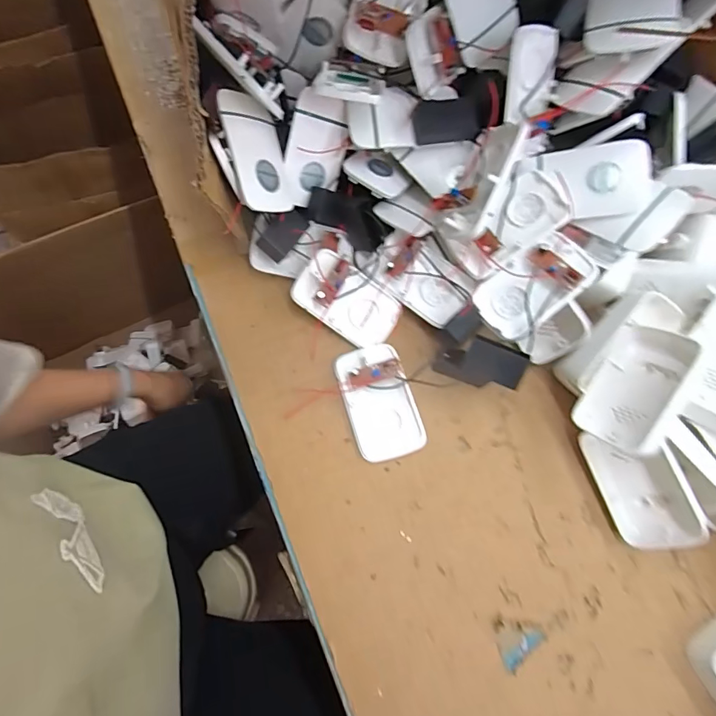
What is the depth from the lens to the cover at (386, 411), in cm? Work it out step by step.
Opposite edges: (357, 349), (396, 460)
Physical size parallel to the image plane ≈ 10.1 cm
Apparent size = √((396 - 357)² + (460 - 349)²) = 118 px
Focal length ≈ 440 px
Depth = focal length × physical size / apparent size = 440 × 10.1 / 118 = 37.7 cm
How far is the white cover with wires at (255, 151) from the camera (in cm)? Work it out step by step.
Opposite edges: (239, 91), (270, 213)
Physical size parallel to the image plane ≈ 10.2 cm
Apparent size = √((270 - 239)² + (213 - 91)²) = 126 px
Depth = focal length × physical size / apparent size = 440 × 10.2 / 126 = 35.6 cm
